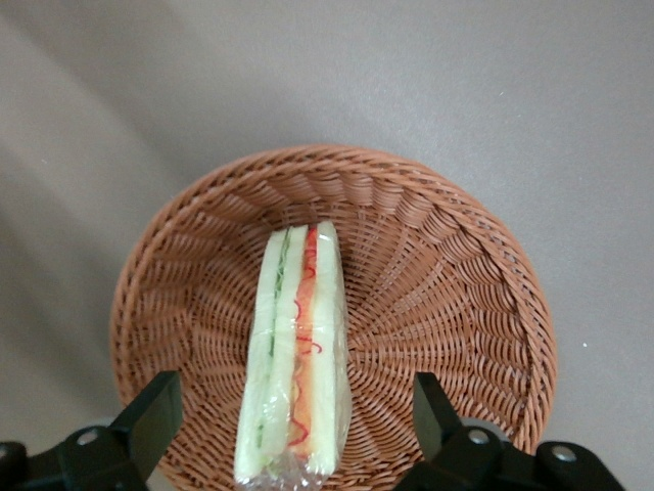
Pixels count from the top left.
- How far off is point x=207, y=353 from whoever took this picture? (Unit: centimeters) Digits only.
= 30.9
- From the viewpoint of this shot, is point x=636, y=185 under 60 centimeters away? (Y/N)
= Y
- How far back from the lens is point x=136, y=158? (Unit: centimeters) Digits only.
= 29.5
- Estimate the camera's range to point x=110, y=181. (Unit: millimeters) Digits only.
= 300
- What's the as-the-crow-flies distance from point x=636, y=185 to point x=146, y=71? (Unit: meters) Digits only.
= 0.350
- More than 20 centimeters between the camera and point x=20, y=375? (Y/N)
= Y
